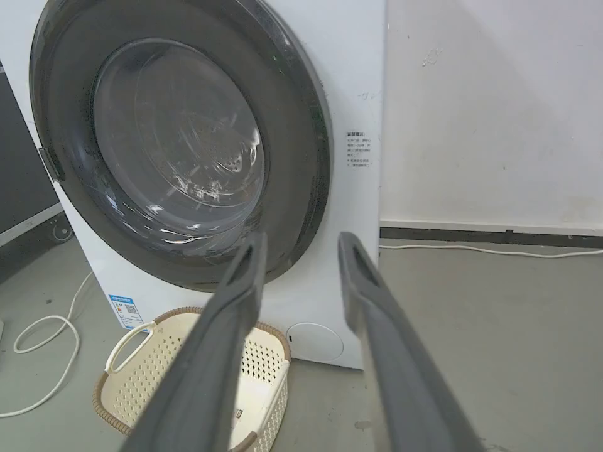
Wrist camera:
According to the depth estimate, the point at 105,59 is 42.1 cm from the camera.
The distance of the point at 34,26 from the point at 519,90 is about 101.4 cm.
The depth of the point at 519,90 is 77.2 cm.
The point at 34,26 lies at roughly 42.3 cm from the camera.
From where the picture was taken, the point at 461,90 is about 80.3 cm away.
